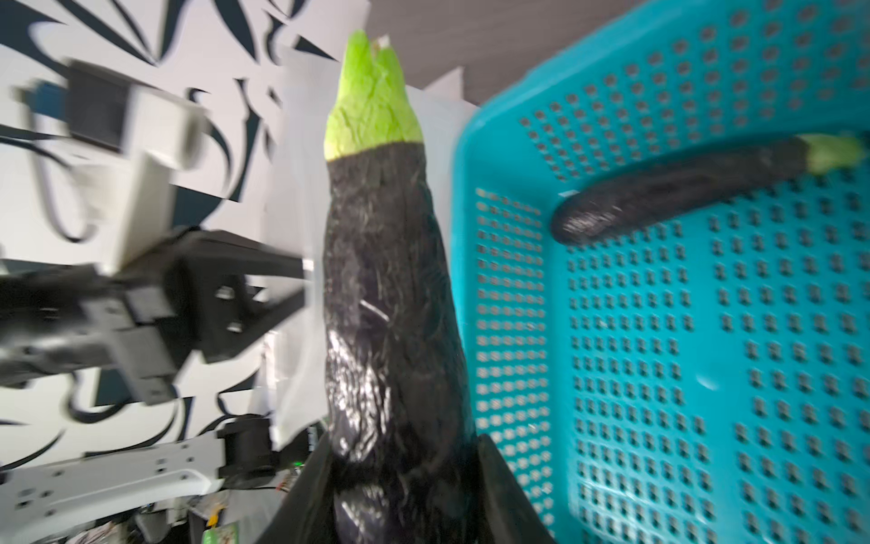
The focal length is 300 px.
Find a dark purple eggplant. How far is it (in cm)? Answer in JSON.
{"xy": [390, 282], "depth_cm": 7.0}
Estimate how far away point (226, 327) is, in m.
0.180
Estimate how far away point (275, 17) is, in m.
0.556
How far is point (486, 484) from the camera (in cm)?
6.6
